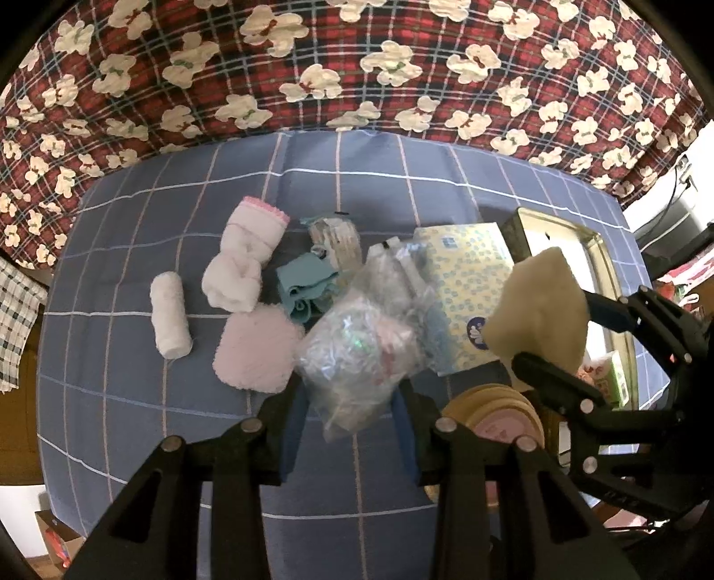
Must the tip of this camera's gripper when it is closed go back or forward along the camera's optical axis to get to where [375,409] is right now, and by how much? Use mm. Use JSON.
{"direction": "back", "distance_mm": 29}

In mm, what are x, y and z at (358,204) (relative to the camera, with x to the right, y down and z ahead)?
(11, -115, 298)

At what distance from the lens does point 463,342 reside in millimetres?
195

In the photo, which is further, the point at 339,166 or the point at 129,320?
the point at 339,166

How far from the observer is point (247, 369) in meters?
0.197

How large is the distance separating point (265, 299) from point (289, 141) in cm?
23.9

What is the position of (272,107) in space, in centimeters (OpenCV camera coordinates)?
(-10.2, -26.2, 28.3)

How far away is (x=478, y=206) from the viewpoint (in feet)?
1.042

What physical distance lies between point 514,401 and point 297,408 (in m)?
0.180

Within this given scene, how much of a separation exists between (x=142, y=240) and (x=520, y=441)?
1.273 ft

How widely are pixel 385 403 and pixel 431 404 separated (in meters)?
0.020

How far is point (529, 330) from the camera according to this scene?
10.4 cm

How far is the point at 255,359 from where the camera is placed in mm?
200

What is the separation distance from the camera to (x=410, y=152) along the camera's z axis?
34.1 centimetres

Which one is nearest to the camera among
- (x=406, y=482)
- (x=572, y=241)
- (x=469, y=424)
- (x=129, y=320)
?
(x=469, y=424)

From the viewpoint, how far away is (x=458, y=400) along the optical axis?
0.196 m

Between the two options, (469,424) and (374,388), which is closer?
(374,388)

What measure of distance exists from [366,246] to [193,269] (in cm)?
18.5

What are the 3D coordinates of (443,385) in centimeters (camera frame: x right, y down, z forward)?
(8.7, 7.5, 23.4)

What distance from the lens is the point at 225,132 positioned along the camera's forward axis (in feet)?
1.017

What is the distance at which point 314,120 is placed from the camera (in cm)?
32.0

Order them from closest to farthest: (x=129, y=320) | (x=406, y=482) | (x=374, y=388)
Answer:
(x=374, y=388) < (x=406, y=482) < (x=129, y=320)

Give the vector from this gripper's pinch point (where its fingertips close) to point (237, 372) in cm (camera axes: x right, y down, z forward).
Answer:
(-8.7, 1.8, 6.5)

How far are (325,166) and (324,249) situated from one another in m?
0.146

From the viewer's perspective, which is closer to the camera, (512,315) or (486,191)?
(512,315)

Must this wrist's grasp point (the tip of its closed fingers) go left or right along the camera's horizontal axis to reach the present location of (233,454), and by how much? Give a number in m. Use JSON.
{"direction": "left", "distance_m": 0.032}

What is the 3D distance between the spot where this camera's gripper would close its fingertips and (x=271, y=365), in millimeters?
94
